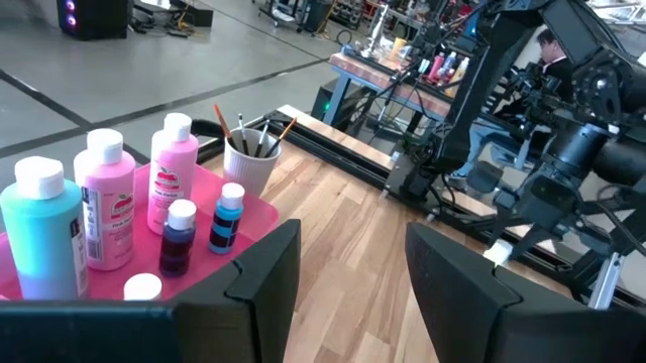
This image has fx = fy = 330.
the tray located at (258,221) side relative to gripper (left/right)	Left
the thin paintbrush located at (258,149) forward offset from the fingertips along the gripper's pointing direction	40.2 cm
left or right from the jaws to the thin paintbrush located at (258,149)	Left
